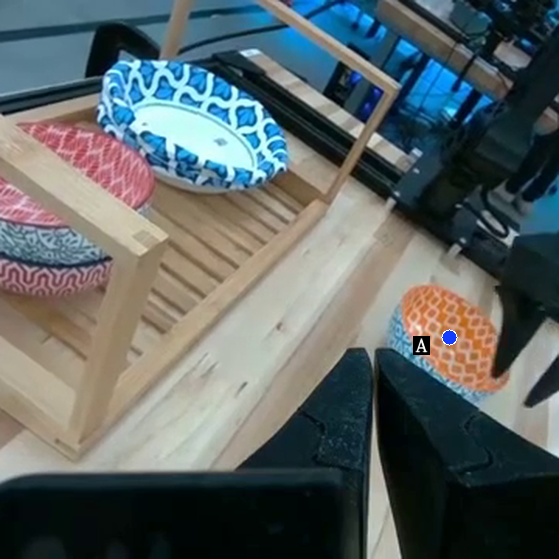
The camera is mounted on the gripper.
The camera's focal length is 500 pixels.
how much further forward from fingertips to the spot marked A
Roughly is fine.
33 cm
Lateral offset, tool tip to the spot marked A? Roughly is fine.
right by 10 cm
